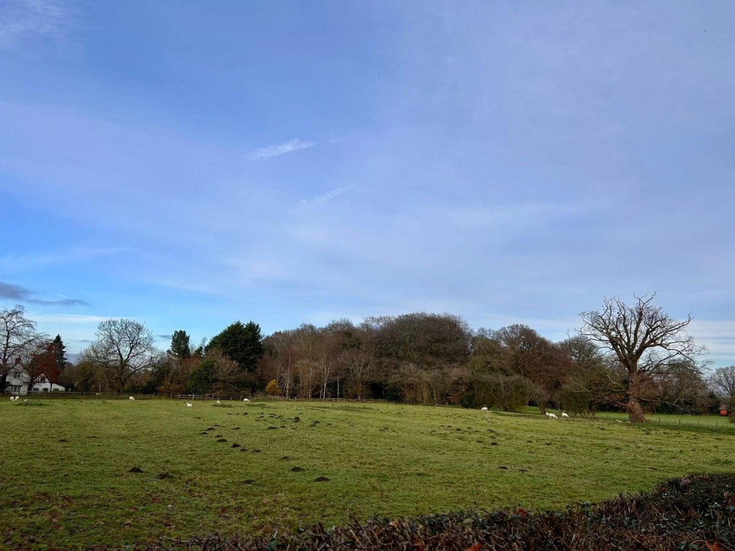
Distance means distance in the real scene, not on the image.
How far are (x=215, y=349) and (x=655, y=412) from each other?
183 ft

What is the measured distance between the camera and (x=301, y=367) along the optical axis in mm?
60906

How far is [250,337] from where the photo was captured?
6725 cm

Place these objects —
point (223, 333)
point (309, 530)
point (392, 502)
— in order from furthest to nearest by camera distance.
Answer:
point (223, 333)
point (392, 502)
point (309, 530)

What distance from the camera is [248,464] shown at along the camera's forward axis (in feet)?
37.7

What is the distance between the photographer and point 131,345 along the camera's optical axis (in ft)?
202

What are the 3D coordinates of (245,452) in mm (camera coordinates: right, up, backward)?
(-3527, -5101, -13320)

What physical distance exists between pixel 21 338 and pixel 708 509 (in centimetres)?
6414

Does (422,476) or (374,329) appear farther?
(374,329)

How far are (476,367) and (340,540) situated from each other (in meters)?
54.7

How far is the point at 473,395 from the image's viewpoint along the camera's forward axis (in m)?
50.9

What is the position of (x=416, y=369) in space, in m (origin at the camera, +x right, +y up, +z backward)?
(6.18, -11.78, -57.84)

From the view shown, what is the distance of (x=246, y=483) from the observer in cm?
956

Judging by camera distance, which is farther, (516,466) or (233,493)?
(516,466)

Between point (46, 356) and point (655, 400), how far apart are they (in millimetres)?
71614

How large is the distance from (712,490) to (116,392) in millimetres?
67540

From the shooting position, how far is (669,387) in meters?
32.8

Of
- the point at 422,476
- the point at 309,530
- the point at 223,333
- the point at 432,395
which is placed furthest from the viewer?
the point at 223,333

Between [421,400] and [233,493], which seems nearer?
[233,493]

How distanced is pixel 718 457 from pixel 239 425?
61.4 feet

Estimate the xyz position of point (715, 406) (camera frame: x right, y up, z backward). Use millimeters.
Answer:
(39756, -15000, -52688)

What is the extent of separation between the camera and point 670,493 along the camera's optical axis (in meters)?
5.48

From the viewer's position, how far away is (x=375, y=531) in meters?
2.94
